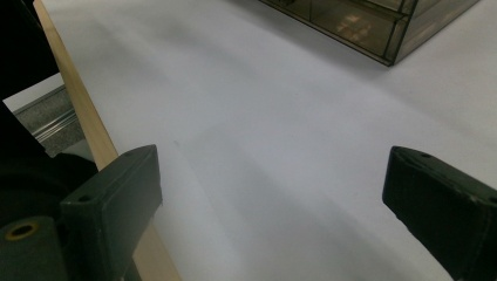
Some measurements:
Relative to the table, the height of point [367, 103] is 0.0 cm.
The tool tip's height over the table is 4.0 cm.
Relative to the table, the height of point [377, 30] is 2.3 cm.
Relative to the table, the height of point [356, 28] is 1.8 cm.
